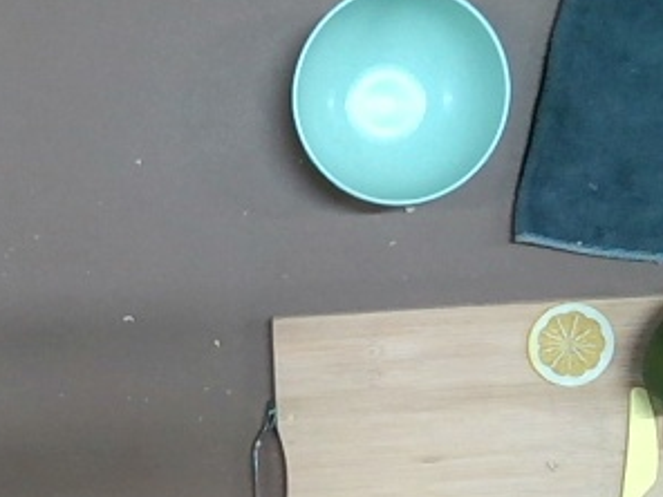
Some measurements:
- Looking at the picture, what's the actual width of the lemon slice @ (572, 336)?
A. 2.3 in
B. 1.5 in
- A. 2.3 in
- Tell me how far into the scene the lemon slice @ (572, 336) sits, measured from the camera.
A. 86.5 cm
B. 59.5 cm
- B. 59.5 cm
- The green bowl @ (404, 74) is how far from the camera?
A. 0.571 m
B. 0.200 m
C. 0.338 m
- A. 0.571 m
